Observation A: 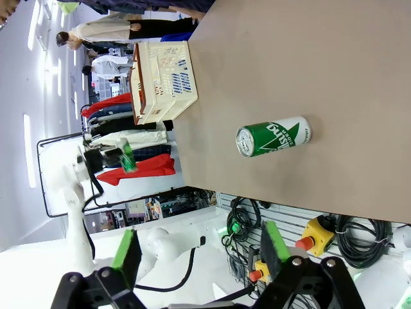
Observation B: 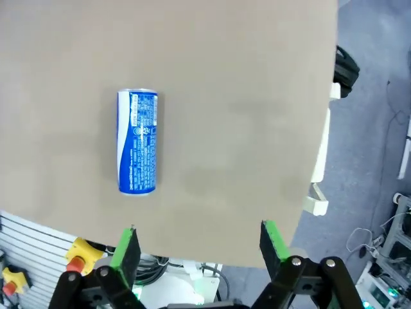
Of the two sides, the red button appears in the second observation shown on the left.
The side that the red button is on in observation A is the right.
